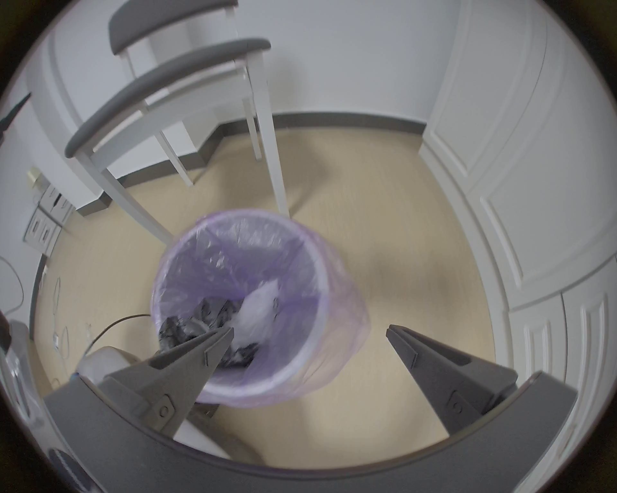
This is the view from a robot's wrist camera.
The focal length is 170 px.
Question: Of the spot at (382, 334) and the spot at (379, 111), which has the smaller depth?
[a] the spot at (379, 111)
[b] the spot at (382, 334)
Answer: b

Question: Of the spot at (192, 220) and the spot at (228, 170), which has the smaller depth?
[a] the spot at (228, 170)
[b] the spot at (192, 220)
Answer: b

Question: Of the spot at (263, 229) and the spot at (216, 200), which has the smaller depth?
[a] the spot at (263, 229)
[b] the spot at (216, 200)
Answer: a

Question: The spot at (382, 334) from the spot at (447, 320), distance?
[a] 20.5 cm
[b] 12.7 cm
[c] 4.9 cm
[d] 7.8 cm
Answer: a

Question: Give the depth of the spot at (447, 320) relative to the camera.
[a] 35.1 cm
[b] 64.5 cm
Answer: a

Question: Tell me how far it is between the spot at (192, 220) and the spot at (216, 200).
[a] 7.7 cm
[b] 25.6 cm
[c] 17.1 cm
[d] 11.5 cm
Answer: d

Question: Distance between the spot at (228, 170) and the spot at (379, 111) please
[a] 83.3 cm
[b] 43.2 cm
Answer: a

